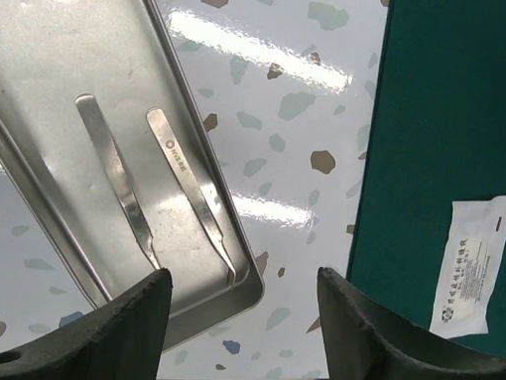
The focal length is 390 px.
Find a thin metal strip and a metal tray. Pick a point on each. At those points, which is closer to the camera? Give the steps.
Thin metal strip: at (159, 126), depth ≈ 20.7 cm
Metal tray: at (38, 37), depth ≈ 17.7 cm
Depths: 17.7 < 20.7
Closer: metal tray
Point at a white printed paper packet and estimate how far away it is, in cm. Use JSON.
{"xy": [472, 257], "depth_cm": 31.6}
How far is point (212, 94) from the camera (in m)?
0.21
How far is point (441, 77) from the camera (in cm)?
25.4
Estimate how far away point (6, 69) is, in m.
0.18
